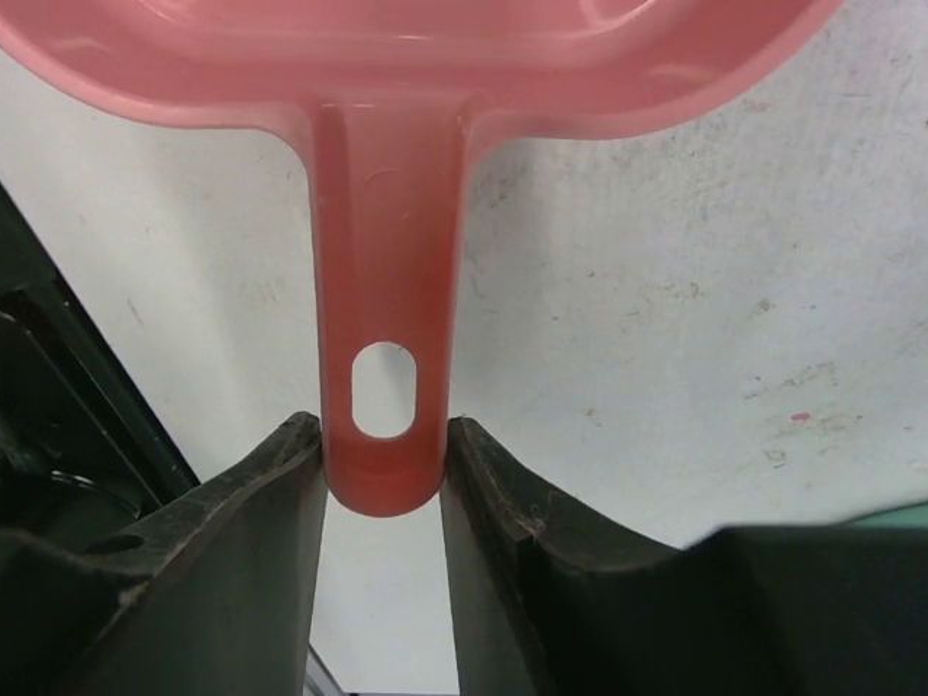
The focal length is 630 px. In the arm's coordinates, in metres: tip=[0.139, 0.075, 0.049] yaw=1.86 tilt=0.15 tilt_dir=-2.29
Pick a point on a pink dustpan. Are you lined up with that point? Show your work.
Pink dustpan: pixel (392, 83)
Where the gripper would land: (381, 424)
Gap right in the image: about 0.001 m
Gap up in the image: about 0.075 m
Image right, in the arm's axes = (cos(yaw), sin(yaw)) = (cos(1.86), sin(1.86)) = (-0.285, 0.958)
Image up, in the arm's axes = (-sin(yaw), cos(yaw)) = (-0.958, -0.285)
Move = gap right * image right + gap up * image up = 0.001 * (-0.285, 0.958) + 0.075 * (-0.958, -0.285) = (-0.072, -0.020) m
Goal = tip + move = (0.139, 0.075) + (-0.072, -0.020) = (0.067, 0.055) m
Distance to move = sqrt((-0.072)^2 + (-0.020)^2) = 0.075 m
Lined up (within 0.02 m)? 0.075 >= 0.02, so no
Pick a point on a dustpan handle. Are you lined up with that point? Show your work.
Dustpan handle: pixel (387, 145)
Where the gripper would land: (381, 424)
Gap right in the image: about 0.001 m
Gap up in the image: about 0.067 m
Image right, in the arm's axes = (cos(yaw), sin(yaw)) = (cos(1.86), sin(1.86)) = (-0.285, 0.958)
Image up, in the arm's axes = (-sin(yaw), cos(yaw)) = (-0.958, -0.285)
Move = gap right * image right + gap up * image up = 0.001 * (-0.285, 0.958) + 0.067 * (-0.958, -0.285) = (-0.064, -0.018) m
Goal = tip + move = (0.139, 0.075) + (-0.064, -0.018) = (0.075, 0.057) m
Distance to move = sqrt((-0.064)^2 + (-0.018)^2) = 0.066 m
Lined up (within 0.02 m)? 0.066 >= 0.02, so no
